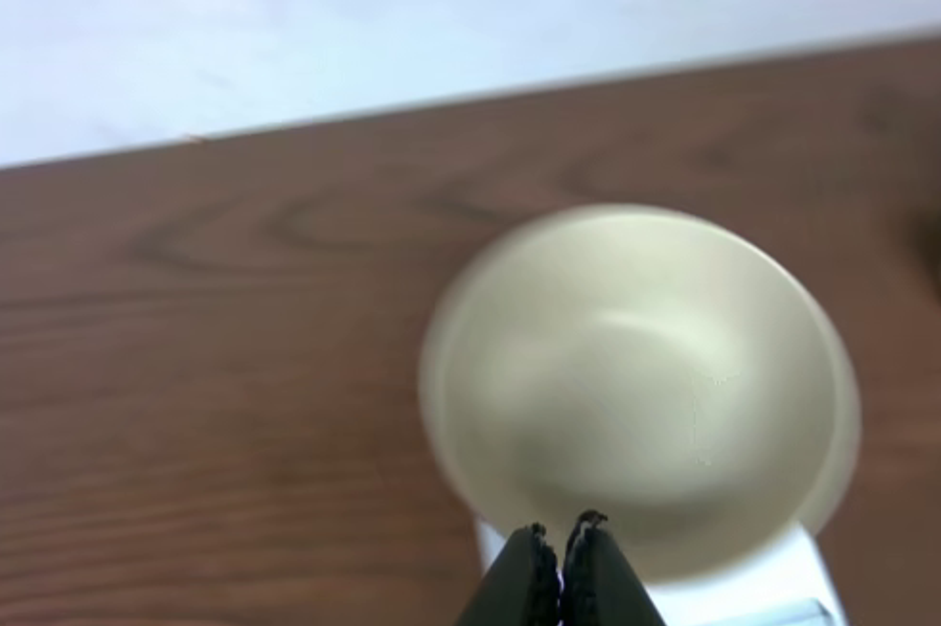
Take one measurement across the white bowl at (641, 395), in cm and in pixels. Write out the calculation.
Physical span ~ 14.1 cm
Opposite edges: (605, 513), (695, 219)
Span in the image = sqrt((695 - 605)**2 + (513 - 219)**2) = 307 px
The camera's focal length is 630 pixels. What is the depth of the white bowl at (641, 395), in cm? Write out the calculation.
Depth = focal length * physical span / span in the image = 630 * 14.1 / 307 = 28.9 cm
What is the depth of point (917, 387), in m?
0.36
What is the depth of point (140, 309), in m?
0.38
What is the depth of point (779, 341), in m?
0.28
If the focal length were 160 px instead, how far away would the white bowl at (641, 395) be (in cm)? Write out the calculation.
Depth = focal length * physical span / span in the image = 160 * 14.1 / 307 = 7.3 cm
